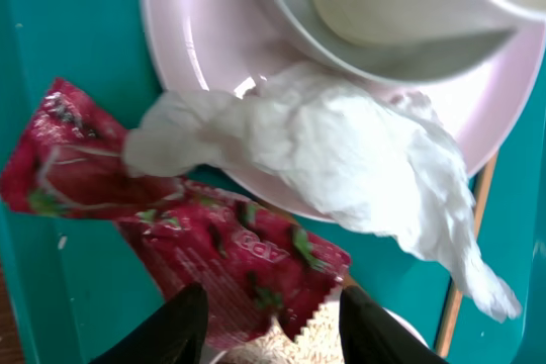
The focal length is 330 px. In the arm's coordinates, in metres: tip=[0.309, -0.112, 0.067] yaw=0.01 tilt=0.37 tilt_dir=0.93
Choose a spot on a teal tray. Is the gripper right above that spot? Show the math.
Teal tray: pixel (84, 294)
Spot straight below the gripper: (258, 269)
Gap right in the image ≈ -0.074 m
Gap up in the image ≈ -0.030 m
Image right, in the arm's axes = (cos(yaw), sin(yaw)) = (cos(0.01), sin(0.01)) = (1.000, 0.010)
Image up, in the arm's axes = (-sin(yaw), cos(yaw)) = (-0.010, 1.000)
Move = gap right × image right + gap up × image up = -0.074 × (1.000, 0.010) + (-0.030) × (-0.010, 1.000) = (-0.074, -0.031) m
Goal = tip + move = (0.309, -0.112) + (-0.074, -0.031) = (0.235, -0.143) m
Length of the move = √((-0.074)² + (-0.031)²) = 0.080 m
Lined up (within 0.02 m)? 0.080 ≥ 0.02, so no
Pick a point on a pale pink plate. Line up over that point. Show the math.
Pale pink plate: pixel (218, 47)
Spot straight below the gripper: (258, 269)
Gap right in the image ≈ -0.010 m
Gap up in the image ≈ 0.083 m
Image right, in the arm's axes = (cos(yaw), sin(yaw)) = (cos(0.01), sin(0.01)) = (1.000, 0.010)
Image up, in the arm's axes = (-sin(yaw), cos(yaw)) = (-0.010, 1.000)
Move = gap right × image right + gap up × image up = -0.010 × (1.000, 0.010) + 0.083 × (-0.010, 1.000) = (-0.011, 0.083) m
Goal = tip + move = (0.309, -0.112) + (-0.011, 0.083) = (0.298, -0.029) m
Length of the move = √((-0.011)² + 0.083²) = 0.084 m
Lined up before moving (within 0.02 m)? 0.084 ≥ 0.02, so no
